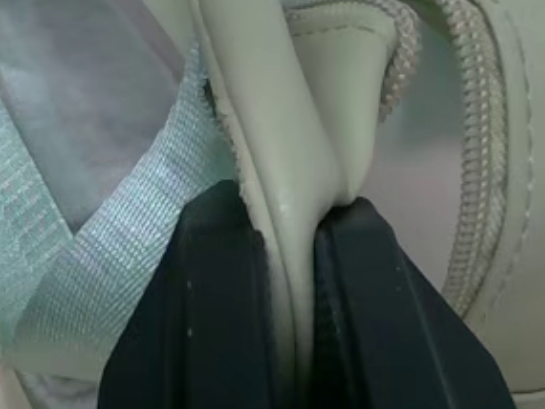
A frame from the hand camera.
Operator: The point at column 44, row 12 is how far from the camera?
Robot: approximately 8.6 inches
Operator: The point at column 155, row 295 is how far from the camera?
Robot: approximately 2.8 inches
Operator: The point at column 354, row 339 — depth?
Robot: approximately 2.7 inches
Operator: At what distance from the camera does the point at column 385, row 96 appear?
Robot: approximately 3.7 inches
Operator: Range to the point at column 381, row 130?
Robot: approximately 3.9 inches
Operator: What is the Euclidean distance between the point at column 44, row 12 and the point at column 454, row 262?
Robot: approximately 6.5 inches
